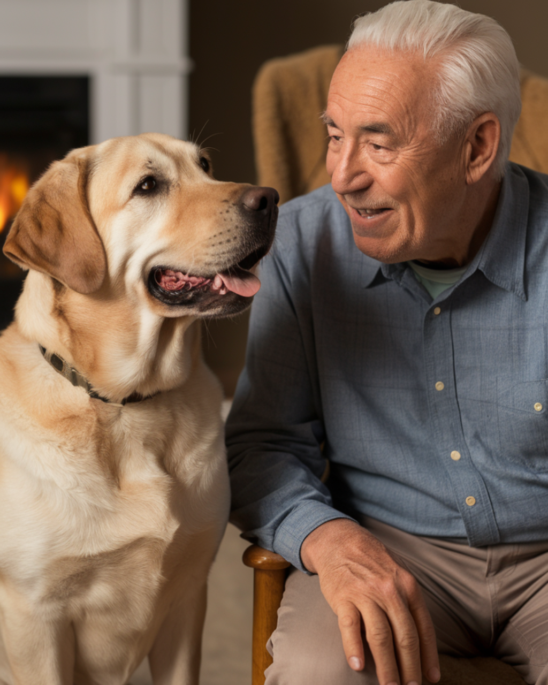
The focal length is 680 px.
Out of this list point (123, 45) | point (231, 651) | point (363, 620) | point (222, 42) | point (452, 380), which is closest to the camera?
point (363, 620)

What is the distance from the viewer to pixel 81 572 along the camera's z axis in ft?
3.37

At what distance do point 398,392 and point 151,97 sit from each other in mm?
2212

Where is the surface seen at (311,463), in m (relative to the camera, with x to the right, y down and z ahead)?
(0.07, 0.24, 1.36)

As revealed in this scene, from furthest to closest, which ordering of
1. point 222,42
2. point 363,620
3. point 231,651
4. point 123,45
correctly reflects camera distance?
point 222,42, point 123,45, point 231,651, point 363,620

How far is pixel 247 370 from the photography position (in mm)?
1351

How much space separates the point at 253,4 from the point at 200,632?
318cm

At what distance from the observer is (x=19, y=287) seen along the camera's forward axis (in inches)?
126

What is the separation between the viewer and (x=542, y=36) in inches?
145

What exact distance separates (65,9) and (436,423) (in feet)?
8.37

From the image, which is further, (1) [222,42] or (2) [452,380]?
(1) [222,42]

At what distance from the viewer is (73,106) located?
3.04 m

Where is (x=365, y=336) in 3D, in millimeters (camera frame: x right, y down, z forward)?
(177, -12, 1322)

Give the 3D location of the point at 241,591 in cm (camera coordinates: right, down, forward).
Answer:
(-10, 80, 219)

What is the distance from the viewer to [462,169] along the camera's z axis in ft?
4.02

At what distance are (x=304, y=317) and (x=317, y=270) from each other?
0.10m

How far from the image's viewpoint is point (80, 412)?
3.51 feet

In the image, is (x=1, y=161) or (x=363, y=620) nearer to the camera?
(x=363, y=620)

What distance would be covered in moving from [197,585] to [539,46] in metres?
3.56

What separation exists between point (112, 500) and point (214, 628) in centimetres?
111

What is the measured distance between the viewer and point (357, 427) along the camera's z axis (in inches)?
51.8

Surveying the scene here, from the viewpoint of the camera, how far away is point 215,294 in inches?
43.9

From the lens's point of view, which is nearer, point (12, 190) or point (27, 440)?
point (27, 440)
